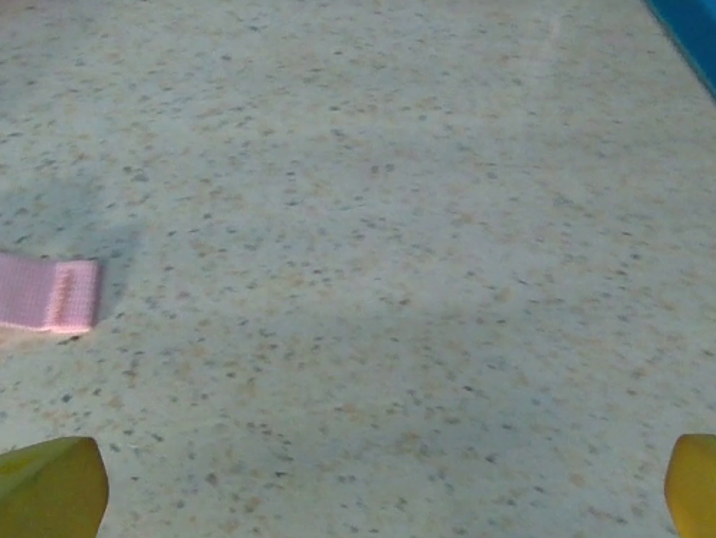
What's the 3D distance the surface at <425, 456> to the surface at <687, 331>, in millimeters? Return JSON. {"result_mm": 119}
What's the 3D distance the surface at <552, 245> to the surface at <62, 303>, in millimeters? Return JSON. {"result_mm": 185}
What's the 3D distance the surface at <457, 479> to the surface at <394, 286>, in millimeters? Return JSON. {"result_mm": 71}
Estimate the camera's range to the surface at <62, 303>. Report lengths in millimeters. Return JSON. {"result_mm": 190}
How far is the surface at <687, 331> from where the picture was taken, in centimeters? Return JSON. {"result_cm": 22}
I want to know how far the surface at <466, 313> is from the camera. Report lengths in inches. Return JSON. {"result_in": 8}
